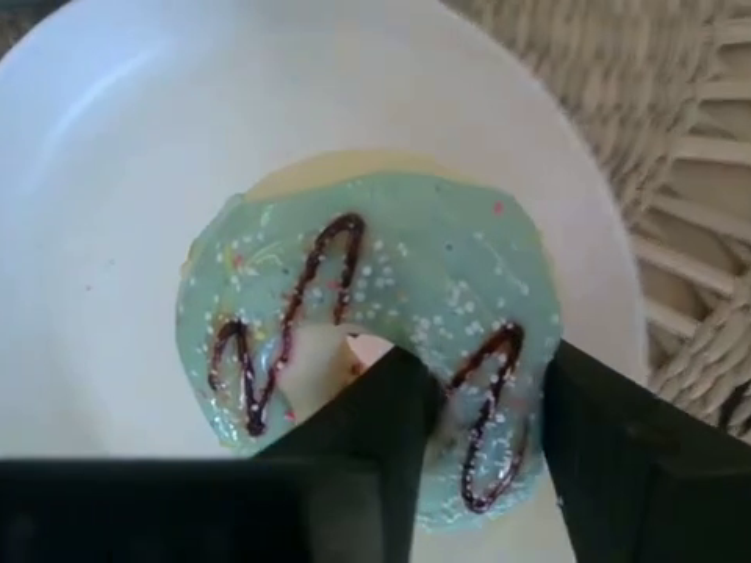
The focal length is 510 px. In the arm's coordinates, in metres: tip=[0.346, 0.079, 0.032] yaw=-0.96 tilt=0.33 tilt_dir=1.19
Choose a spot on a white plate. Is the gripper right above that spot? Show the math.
White plate: pixel (155, 99)
Going straight down, the gripper lands at: (482, 365)
Gap right in the picture ≈ -0.095 m
Gap up in the picture ≈ 0.065 m
Picture right, in the arm's axes = (cos(yaw), sin(yaw)) = (cos(-0.96), sin(-0.96)) = (0.574, -0.819)
Picture up, in the arm's axes = (-sin(yaw), cos(yaw)) = (0.819, 0.574)
Move = gap right * picture right + gap up * picture up = -0.095 * (0.574, -0.819) + 0.065 * (0.819, 0.574) = (-0.001, 0.115) m
New position = tip + move = (0.346, 0.079) + (-0.001, 0.115) = (0.345, 0.194) m
Distance to move = sqrt((-0.001)^2 + 0.115^2) = 0.115 m
Lined up (within 0.02 m)? 0.115 >= 0.02, so no
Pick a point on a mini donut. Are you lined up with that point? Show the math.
Mini donut: pixel (366, 244)
Going straight down, the gripper lands at: (482, 365)
Gap right in the picture ≈ -0.017 m
Gap up in the picture ≈ 0.026 m
Picture right, in the arm's axes = (cos(yaw), sin(yaw)) = (cos(-0.96), sin(-0.96)) = (0.574, -0.819)
Picture up, in the arm's axes = (-sin(yaw), cos(yaw)) = (0.819, 0.574)
Move = gap right * picture right + gap up * picture up = -0.017 * (0.574, -0.819) + 0.026 * (0.819, 0.574) = (0.012, 0.029) m
New position = tip + move = (0.346, 0.079) + (0.012, 0.029) = (0.358, 0.108) m
Distance to move = sqrt(0.012^2 + 0.029^2) = 0.031 m
Lined up (within 0.02 m)? 0.031 >= 0.02, so no
